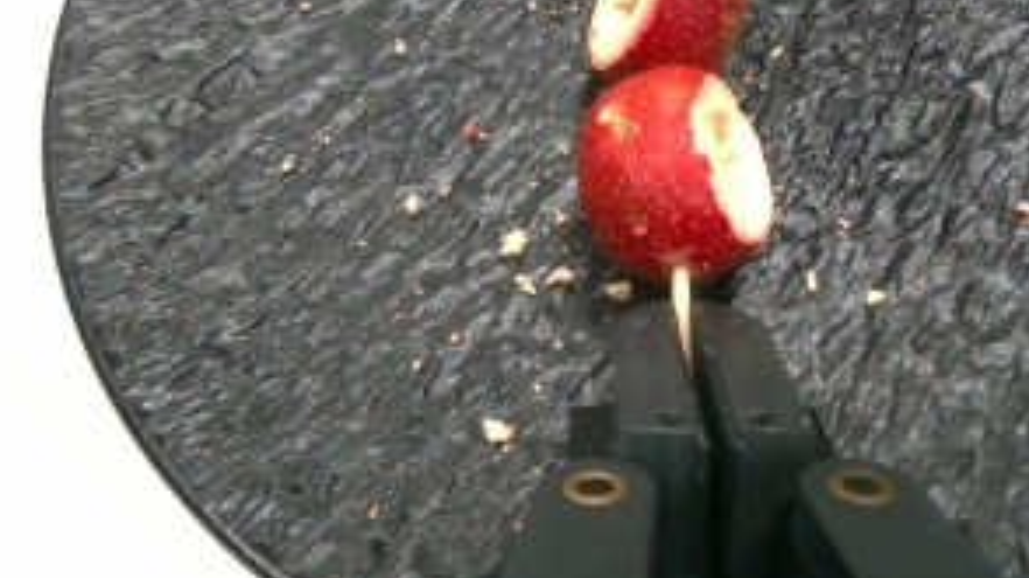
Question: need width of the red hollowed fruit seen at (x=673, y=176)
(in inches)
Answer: 1

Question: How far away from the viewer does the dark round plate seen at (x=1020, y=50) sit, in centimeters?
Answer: 14

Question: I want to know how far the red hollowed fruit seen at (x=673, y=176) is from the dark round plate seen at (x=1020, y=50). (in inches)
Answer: 4

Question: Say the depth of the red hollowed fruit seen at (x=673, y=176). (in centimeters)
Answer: 9

